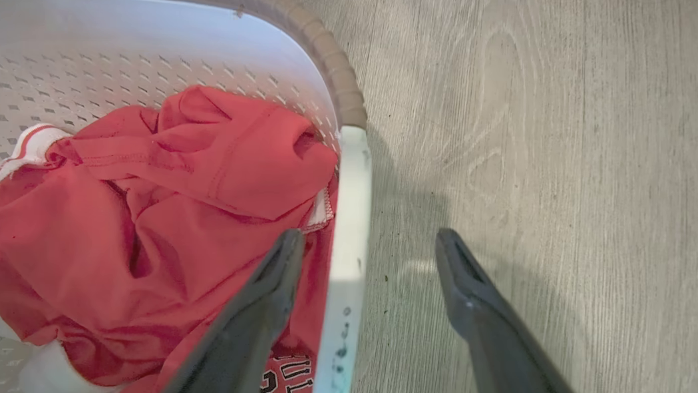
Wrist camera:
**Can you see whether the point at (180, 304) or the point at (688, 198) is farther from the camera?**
The point at (688, 198).

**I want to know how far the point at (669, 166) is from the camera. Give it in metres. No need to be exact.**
0.26 m.

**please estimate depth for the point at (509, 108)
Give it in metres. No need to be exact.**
0.29 m.

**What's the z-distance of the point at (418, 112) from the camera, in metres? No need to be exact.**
0.29 m.

